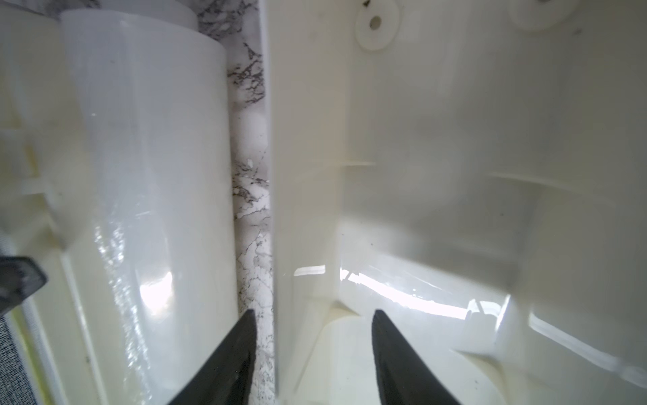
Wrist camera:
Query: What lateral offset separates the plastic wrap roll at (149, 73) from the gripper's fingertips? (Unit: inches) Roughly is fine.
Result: Close to 3 in to the left.
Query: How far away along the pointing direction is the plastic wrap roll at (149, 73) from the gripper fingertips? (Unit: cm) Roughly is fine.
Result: About 4 cm along the axis.
